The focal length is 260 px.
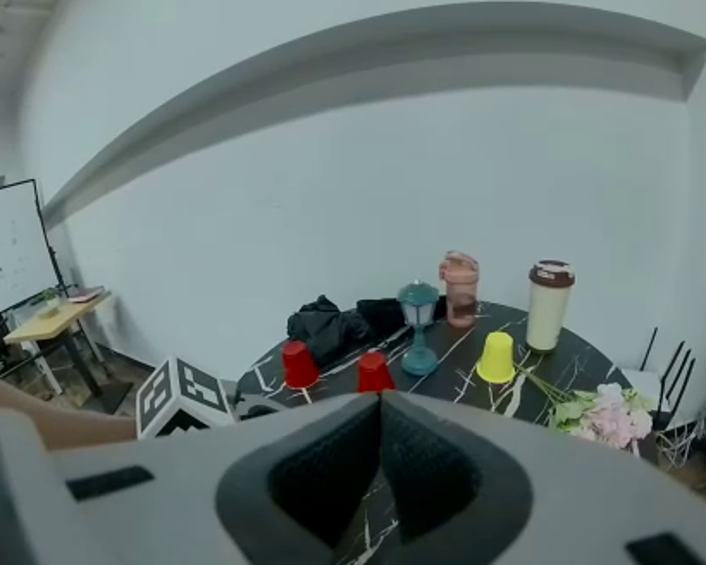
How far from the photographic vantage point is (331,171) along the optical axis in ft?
2.47

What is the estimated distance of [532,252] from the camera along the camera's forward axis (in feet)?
2.12

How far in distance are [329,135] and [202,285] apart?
0.90 metres

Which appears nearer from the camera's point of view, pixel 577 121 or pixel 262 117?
pixel 577 121

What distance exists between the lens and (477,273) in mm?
566

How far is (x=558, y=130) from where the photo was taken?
19.62 inches

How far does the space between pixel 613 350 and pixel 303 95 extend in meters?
1.37

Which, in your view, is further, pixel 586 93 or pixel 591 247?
pixel 591 247

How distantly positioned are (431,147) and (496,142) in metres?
0.18

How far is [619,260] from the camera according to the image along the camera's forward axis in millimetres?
556

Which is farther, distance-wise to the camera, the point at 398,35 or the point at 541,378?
the point at 398,35

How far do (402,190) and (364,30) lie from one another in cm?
43.9

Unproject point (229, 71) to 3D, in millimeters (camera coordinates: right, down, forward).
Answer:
(-370, -595, 581)

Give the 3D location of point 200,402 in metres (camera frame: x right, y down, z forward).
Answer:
(-0.132, 0.104, 0.201)

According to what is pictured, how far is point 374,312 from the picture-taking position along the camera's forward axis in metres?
0.64

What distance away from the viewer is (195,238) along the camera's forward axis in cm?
105.3

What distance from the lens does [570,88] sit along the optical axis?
0.44 meters
